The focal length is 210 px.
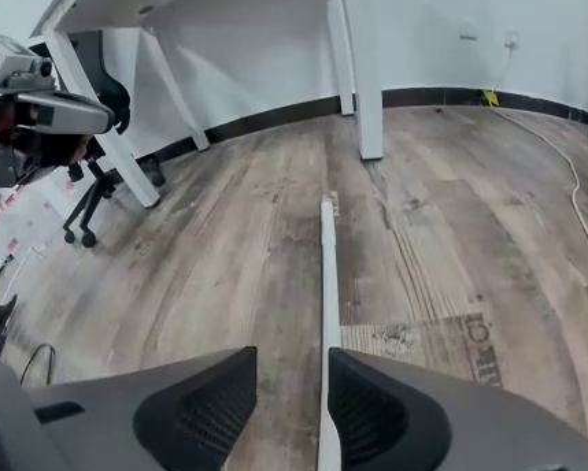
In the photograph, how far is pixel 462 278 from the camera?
23.3 centimetres

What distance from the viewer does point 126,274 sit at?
1.397 ft

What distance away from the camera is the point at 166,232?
20.16 inches

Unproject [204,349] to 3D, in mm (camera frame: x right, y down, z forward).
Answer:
(-125, 157, 249)

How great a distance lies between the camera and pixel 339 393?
3.16 inches

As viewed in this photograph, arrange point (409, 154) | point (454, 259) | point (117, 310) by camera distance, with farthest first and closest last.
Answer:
1. point (409, 154)
2. point (117, 310)
3. point (454, 259)

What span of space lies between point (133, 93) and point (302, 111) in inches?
36.21

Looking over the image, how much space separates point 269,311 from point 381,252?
0.188m

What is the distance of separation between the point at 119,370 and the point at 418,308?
46.8 centimetres

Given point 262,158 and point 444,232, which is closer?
point 444,232

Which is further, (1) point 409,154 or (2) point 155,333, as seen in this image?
(1) point 409,154

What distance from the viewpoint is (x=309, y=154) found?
63.2 cm

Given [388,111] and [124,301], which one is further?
[388,111]

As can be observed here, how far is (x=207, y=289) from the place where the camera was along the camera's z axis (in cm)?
32.9

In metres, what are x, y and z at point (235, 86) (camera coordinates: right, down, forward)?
(-0.274, -0.705, 0.860)

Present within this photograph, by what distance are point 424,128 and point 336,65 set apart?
0.430 metres

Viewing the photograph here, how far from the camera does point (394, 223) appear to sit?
33.7 centimetres

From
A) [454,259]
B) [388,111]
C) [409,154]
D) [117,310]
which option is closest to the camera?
[454,259]

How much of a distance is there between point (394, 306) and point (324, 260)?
0.117 m

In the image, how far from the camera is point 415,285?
0.812ft

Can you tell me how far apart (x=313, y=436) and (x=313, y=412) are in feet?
0.079

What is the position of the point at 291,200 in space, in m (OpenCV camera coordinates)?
(-0.006, -0.078, 0.461)

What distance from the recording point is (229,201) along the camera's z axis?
1.744ft
